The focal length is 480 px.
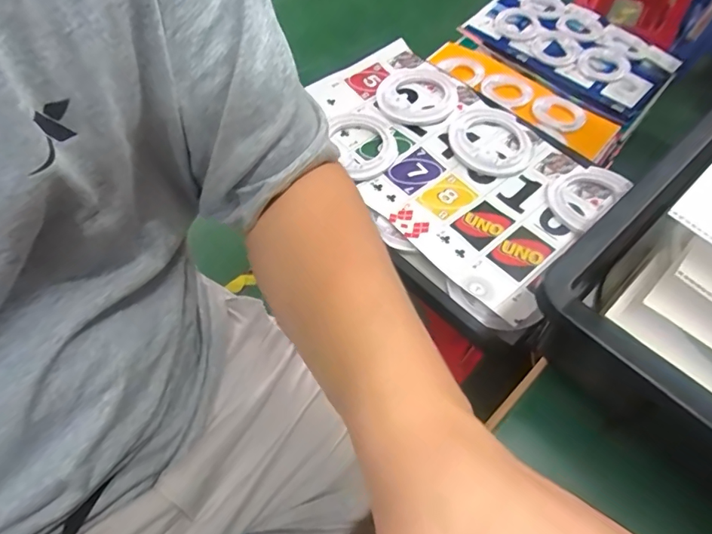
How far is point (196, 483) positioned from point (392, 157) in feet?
1.67

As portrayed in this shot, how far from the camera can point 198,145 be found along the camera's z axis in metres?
0.28

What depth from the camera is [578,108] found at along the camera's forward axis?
1228 mm

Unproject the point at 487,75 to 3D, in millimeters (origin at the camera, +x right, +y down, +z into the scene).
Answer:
(355, -518, 1282)

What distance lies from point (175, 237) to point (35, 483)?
180mm

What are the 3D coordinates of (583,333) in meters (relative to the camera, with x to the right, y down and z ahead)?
(0.121, 0.035, 0.252)

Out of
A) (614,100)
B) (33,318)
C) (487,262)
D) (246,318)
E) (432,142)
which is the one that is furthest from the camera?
(614,100)

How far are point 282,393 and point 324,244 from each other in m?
0.22

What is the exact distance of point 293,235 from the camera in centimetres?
31.0

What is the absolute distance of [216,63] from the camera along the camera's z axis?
0.24 metres

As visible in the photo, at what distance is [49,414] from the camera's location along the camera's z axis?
11.89 inches

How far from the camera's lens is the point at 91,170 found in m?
0.25

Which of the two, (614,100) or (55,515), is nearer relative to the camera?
(55,515)

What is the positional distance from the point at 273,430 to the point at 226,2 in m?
0.36

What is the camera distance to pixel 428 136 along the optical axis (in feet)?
2.45

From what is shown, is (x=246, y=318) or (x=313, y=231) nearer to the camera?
(x=313, y=231)

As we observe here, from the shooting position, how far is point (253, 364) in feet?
1.59

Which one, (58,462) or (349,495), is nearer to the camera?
(58,462)

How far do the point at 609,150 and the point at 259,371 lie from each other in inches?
45.76

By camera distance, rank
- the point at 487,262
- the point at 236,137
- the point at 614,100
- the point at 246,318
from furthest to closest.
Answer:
the point at 614,100, the point at 487,262, the point at 246,318, the point at 236,137

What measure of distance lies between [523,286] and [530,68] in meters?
0.95

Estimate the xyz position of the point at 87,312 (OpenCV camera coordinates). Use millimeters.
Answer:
(-175, 30, 309)

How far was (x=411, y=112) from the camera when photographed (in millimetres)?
765
